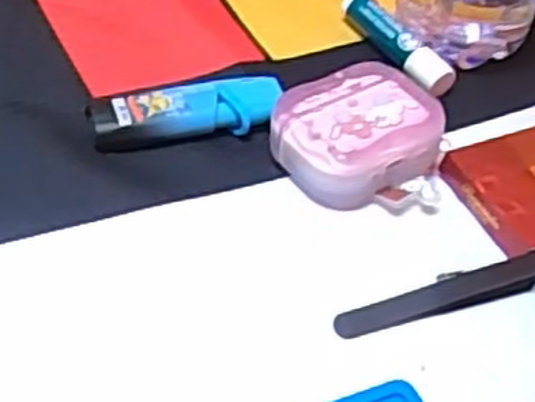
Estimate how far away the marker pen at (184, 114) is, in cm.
40.2
